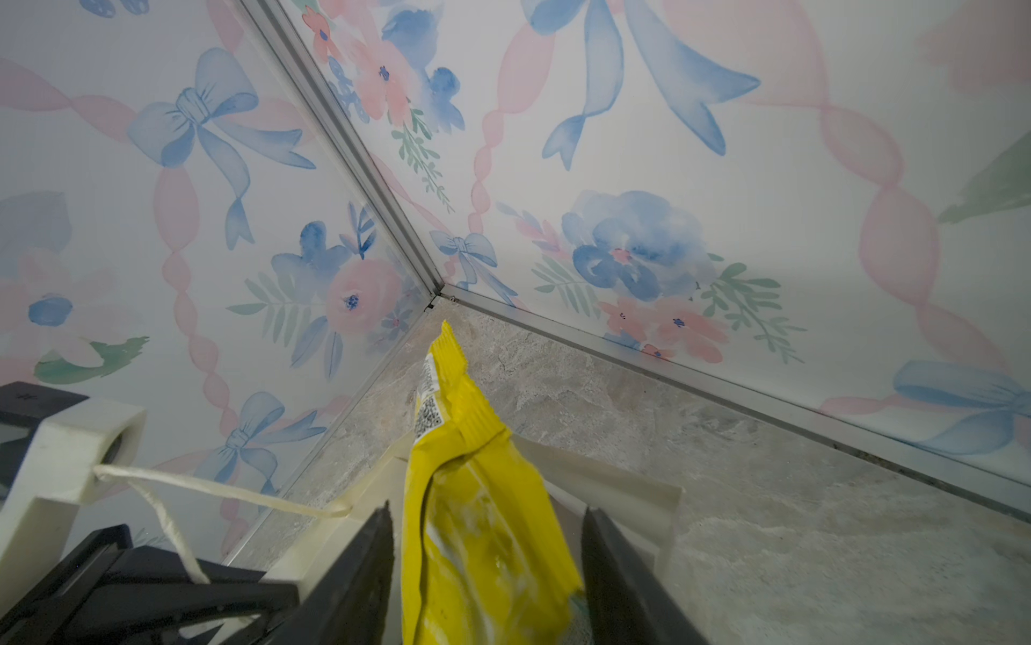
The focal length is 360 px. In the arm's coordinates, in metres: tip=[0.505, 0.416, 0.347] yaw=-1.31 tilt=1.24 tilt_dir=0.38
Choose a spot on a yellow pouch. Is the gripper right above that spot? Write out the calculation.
Yellow pouch: at (488, 570)
Going straight down, the gripper lands at: (489, 534)
Error right in the picture: about -0.002 m
Error up in the picture: about -0.007 m
Picture right, in the arm's axes = (cos(yaw), sin(yaw)) = (cos(-1.31), sin(-1.31)) = (0.258, -0.966)
Picture up, in the arm's axes = (-sin(yaw), cos(yaw)) = (0.966, 0.258)
Move = error right * picture right + error up * picture up = -0.002 * (0.258, -0.966) + (-0.007) * (0.966, 0.258) = (-0.007, 0.000) m
New position = tip + move = (0.505, 0.416) + (-0.007, 0.000) = (0.498, 0.416) m
Length of the move = sqrt((-0.007)^2 + 0.000^2) = 0.007 m
Lined up (within 0.02 m)? 0.007 < 0.02, so yes
